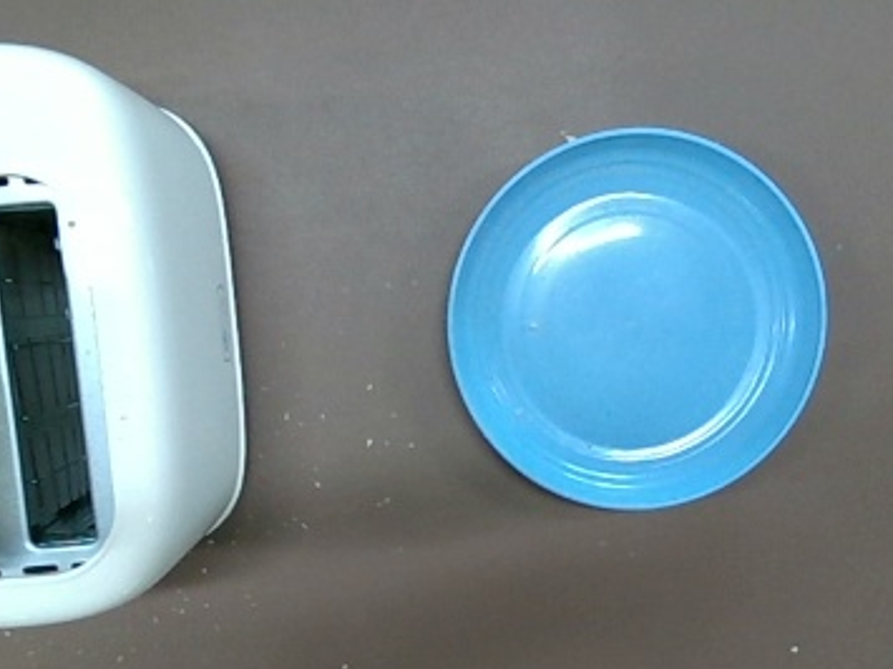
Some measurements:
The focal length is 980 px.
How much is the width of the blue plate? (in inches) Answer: 7.8 inches
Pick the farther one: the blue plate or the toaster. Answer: the blue plate
